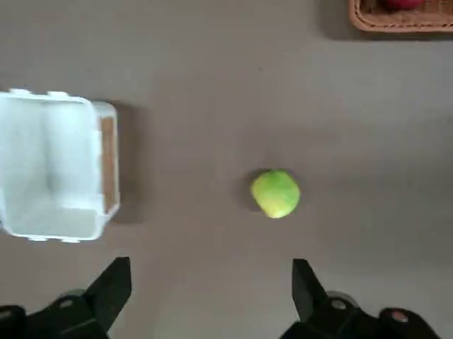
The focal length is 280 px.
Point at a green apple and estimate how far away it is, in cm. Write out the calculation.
Pixel: (276, 191)
Endpoints: (262, 173), (290, 211)
Apparent size = sqrt((290 - 262)**2 + (211 - 173)**2) = 47 px
Actual size ~ 8.0 cm
Depth = focal length * actual size / apparent size = 280 * 8.0 / 47 = 47.7 cm
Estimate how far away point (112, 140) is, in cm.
46.6
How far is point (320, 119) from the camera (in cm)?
48.8
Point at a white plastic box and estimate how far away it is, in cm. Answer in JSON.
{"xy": [60, 191], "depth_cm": 51.3}
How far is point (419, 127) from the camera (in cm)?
49.3
